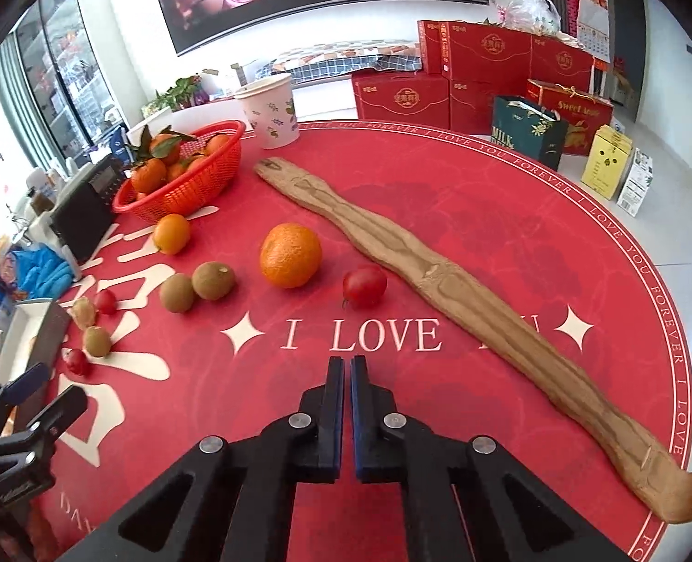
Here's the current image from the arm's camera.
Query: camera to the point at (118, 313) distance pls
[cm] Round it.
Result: I'd say 19 cm.
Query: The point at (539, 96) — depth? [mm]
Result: About 771 mm from the camera.
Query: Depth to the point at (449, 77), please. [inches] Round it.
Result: I'd estimate 36 in.
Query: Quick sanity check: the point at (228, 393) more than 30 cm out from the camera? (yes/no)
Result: No
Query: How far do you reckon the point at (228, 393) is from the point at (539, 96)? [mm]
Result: 1338 mm or so.
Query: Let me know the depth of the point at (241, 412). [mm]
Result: It's about 124 mm away.
